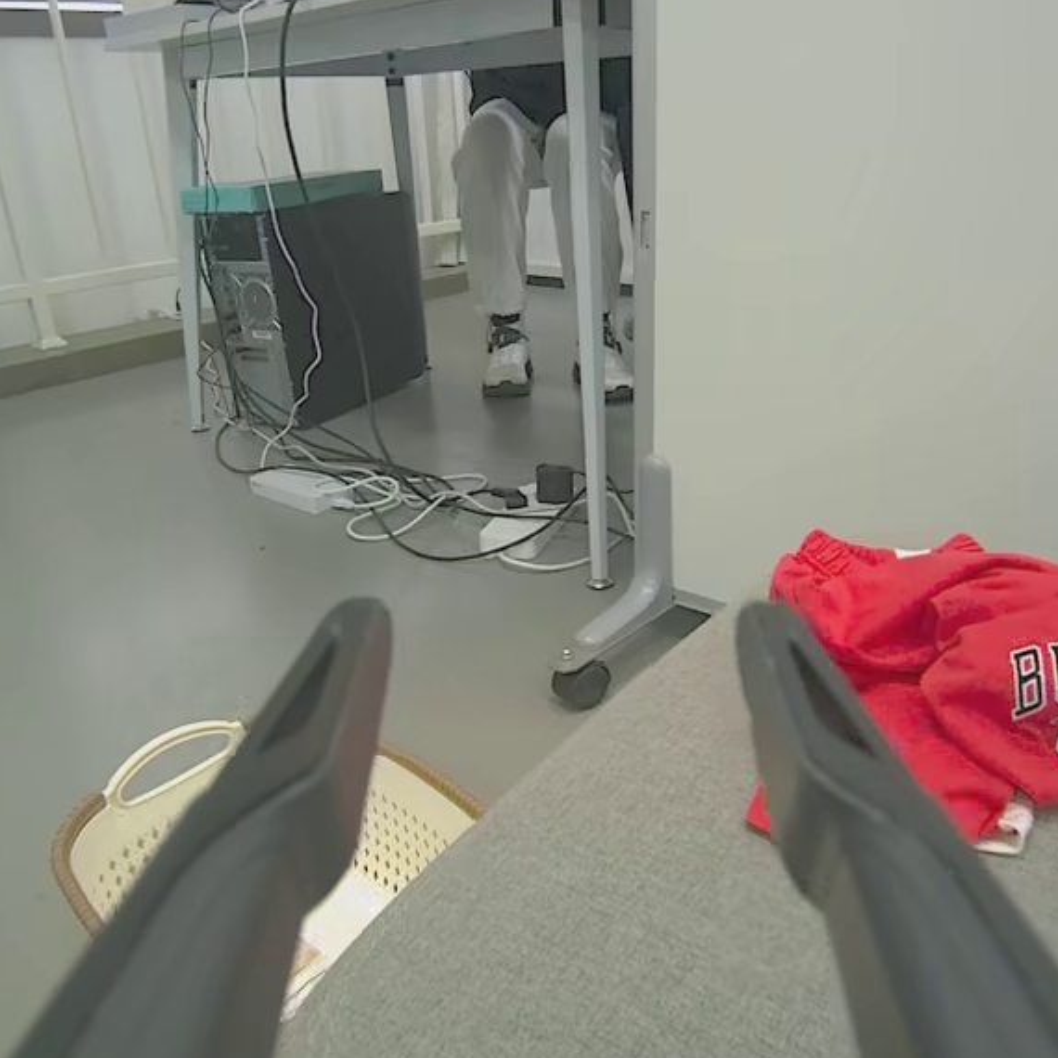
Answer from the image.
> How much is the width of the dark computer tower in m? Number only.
0.473
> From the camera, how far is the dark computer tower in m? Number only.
1.953
